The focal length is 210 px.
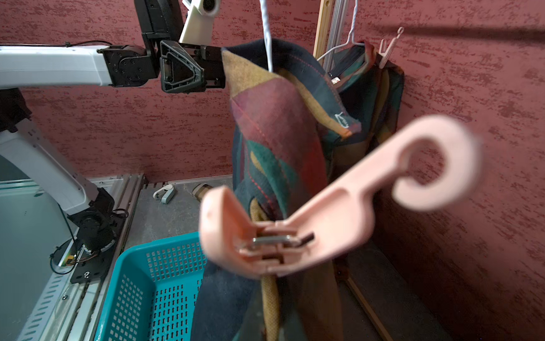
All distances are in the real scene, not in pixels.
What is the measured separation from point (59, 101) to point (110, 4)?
31.8 centimetres

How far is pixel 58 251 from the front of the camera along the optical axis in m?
0.541

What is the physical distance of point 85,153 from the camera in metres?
0.729

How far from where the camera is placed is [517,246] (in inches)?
14.28

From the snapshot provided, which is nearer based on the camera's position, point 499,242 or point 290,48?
point 290,48

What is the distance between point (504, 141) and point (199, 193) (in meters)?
0.751

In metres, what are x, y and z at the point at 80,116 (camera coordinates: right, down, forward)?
(-0.619, -0.163, 0.666)

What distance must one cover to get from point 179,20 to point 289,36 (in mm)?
467

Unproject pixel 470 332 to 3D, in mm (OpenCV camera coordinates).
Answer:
(408, 310, 447)

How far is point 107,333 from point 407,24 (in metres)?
0.841

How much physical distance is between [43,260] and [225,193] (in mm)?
751

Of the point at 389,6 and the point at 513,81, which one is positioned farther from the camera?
the point at 389,6

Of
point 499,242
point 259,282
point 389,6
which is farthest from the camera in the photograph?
point 389,6

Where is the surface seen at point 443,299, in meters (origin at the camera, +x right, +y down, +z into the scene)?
(0.389, 0.273, 0.493)

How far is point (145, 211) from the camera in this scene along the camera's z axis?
0.682 metres

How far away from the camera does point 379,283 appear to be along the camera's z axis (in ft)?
1.852

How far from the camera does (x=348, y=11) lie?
2.277ft

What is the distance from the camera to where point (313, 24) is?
72.4 centimetres

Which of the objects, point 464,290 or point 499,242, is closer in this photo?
point 499,242

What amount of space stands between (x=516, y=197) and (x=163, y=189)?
0.868 m

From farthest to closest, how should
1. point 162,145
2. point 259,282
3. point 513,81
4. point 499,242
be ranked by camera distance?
point 162,145, point 499,242, point 513,81, point 259,282

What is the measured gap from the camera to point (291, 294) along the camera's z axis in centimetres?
8.2

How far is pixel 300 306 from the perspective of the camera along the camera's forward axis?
9.2cm
